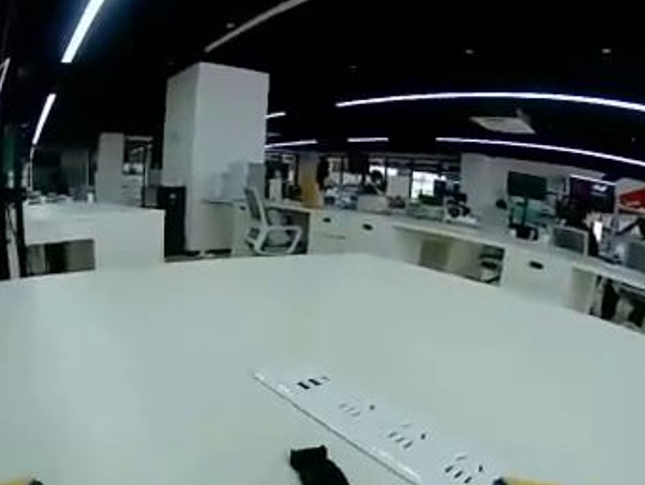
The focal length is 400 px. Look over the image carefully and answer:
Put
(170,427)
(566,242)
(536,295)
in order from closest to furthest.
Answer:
1. (170,427)
2. (536,295)
3. (566,242)

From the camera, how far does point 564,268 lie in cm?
175.9

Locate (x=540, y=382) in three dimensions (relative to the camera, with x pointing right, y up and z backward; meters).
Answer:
(0.202, -0.114, -0.307)

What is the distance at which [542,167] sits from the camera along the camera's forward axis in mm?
4833

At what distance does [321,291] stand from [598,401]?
0.384 meters

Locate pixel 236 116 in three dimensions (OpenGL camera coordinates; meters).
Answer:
(-1.056, 1.677, -4.945)

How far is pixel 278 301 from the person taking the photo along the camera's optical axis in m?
0.485

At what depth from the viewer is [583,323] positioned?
530mm

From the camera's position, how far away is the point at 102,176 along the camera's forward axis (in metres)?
4.848

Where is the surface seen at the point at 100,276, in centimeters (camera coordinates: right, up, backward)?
(-34.2, -4.3, -55.0)

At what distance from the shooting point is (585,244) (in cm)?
316.4

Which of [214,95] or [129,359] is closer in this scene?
[129,359]

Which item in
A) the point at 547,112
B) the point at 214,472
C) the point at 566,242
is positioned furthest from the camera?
the point at 547,112

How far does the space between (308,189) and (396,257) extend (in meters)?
1.441

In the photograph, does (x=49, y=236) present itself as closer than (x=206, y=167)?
Yes

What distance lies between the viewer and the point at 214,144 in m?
4.786

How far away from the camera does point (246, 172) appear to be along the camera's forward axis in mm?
3980

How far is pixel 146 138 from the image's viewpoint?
5.283 meters

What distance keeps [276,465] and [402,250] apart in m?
2.544

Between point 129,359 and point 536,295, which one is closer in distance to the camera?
point 129,359

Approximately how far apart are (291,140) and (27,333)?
5.776 metres

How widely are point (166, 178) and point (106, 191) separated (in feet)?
2.830

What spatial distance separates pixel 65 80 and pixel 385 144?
4.634 meters
